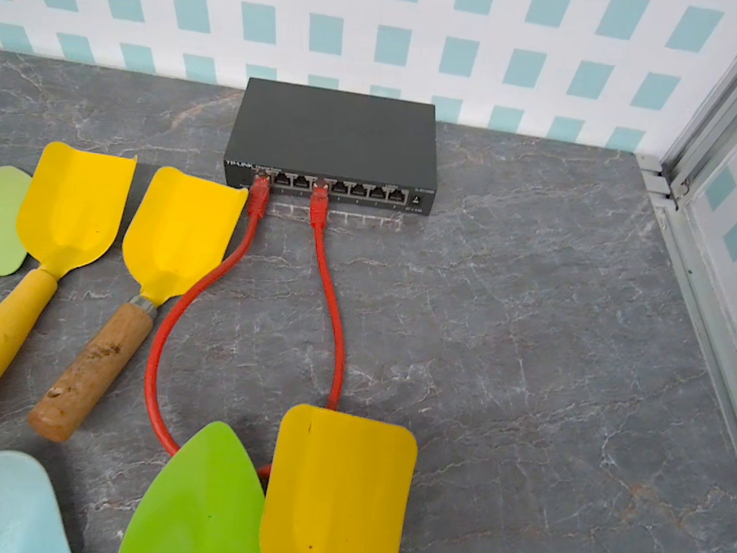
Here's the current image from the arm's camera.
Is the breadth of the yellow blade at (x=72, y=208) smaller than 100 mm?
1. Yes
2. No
1
